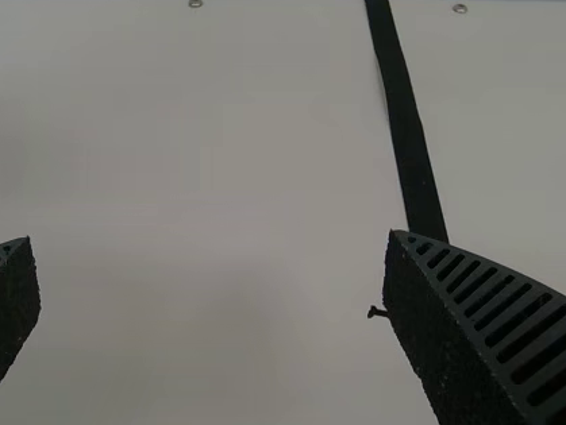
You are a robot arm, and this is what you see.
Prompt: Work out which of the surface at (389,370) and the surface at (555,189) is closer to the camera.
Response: the surface at (389,370)

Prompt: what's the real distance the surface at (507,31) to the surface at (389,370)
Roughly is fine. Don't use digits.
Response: thirty-seven centimetres

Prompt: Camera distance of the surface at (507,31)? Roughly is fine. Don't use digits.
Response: fifty-two centimetres

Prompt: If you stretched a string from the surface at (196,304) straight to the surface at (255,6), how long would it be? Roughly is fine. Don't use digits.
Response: thirty-four centimetres

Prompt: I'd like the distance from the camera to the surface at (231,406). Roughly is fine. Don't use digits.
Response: twenty-seven centimetres

